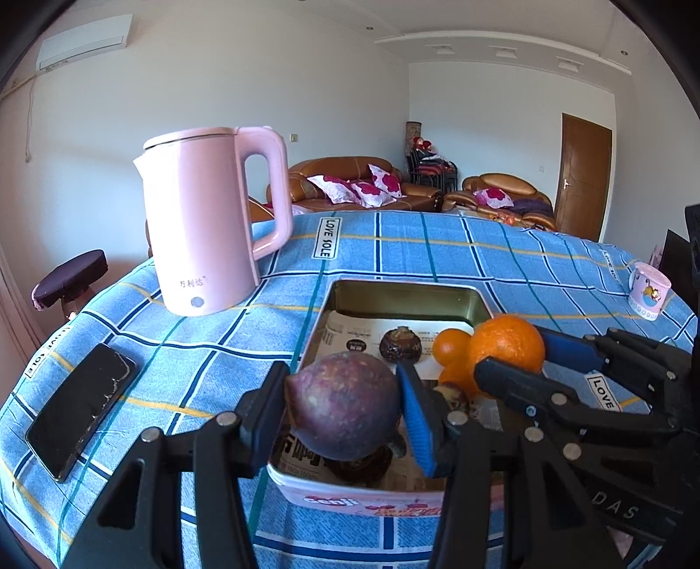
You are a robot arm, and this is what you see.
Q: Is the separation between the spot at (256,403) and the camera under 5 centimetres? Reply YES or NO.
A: NO.
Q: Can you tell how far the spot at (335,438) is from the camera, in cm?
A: 8.6
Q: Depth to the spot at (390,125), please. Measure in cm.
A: 339.7
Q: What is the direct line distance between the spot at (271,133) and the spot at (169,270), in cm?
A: 19.8
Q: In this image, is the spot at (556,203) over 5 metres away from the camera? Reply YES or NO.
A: NO.
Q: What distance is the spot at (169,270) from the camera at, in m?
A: 0.262
